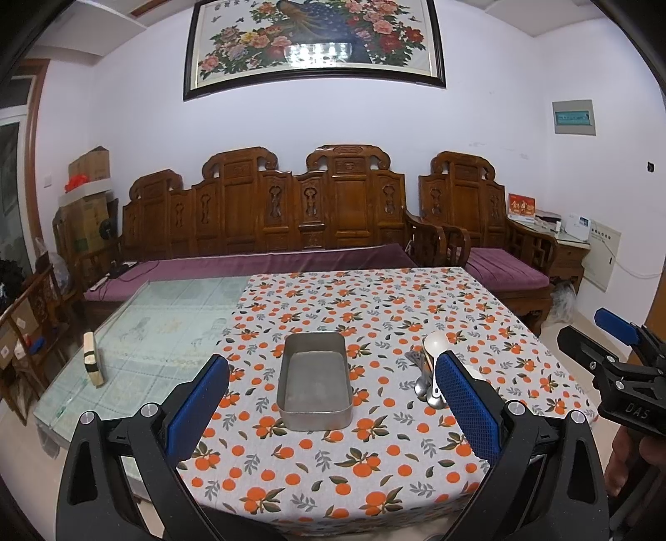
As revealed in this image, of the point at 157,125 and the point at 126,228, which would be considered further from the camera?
the point at 126,228

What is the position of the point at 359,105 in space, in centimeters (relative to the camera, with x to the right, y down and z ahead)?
(16.8, -112.4, 133.6)

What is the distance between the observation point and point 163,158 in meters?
1.391

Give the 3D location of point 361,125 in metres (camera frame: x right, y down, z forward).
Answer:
(0.180, -0.996, 1.390)

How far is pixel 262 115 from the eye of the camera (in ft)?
4.388

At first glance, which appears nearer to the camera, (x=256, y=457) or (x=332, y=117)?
(x=256, y=457)

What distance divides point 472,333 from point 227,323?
2.161 feet

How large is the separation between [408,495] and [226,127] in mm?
1899

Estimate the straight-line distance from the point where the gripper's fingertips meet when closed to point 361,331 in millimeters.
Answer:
504

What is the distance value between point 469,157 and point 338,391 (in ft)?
5.623

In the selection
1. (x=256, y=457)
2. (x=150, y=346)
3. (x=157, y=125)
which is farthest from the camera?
(x=157, y=125)

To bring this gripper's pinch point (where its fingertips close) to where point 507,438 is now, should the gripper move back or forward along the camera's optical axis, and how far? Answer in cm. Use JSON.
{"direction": "back", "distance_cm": 7.6}

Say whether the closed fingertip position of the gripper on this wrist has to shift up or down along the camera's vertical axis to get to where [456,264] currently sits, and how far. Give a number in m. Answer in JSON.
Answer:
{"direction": "up", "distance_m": 0.122}

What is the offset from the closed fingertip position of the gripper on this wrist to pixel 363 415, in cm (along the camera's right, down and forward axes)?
(5.3, 19.3, 26.7)

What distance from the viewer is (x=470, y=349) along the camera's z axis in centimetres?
52.8

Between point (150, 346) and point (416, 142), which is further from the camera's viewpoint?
point (416, 142)

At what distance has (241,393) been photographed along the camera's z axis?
1.453 ft

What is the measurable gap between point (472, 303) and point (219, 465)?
77.4cm

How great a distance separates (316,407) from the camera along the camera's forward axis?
1.359 feet

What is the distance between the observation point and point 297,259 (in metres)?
1.407

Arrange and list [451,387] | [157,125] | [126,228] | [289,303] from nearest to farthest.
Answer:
[451,387] → [289,303] → [157,125] → [126,228]

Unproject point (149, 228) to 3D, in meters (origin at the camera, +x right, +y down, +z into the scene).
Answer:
(-1.347, -0.402, 1.501)

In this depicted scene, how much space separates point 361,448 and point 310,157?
1.523m

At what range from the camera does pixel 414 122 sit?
137.3 centimetres

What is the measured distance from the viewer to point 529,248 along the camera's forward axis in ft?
4.158

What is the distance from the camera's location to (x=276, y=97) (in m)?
1.294

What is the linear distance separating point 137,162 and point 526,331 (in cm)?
244.2
